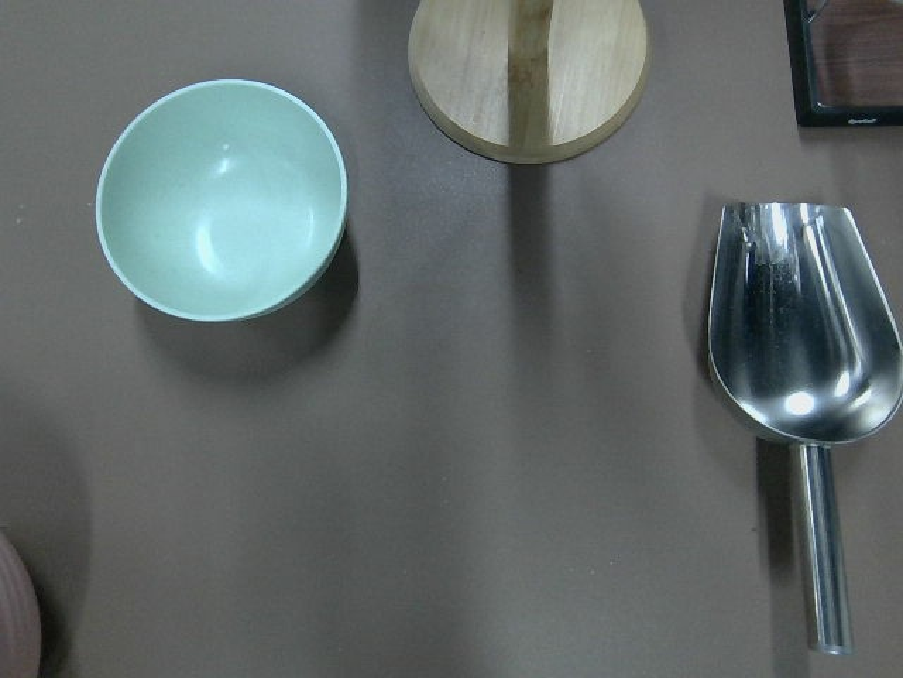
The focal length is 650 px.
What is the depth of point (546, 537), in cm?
35.9
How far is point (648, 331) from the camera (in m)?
0.377
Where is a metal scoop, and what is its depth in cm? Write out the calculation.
Location: (804, 339)
Endpoints: (805, 205), (805, 571)
Apparent span = 571 - 205 = 366 px
Physical span ~ 20.0 cm
Depth = focal length * physical span / apparent span = 650 * 20.0 / 366 = 35.5 cm
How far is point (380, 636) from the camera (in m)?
0.353
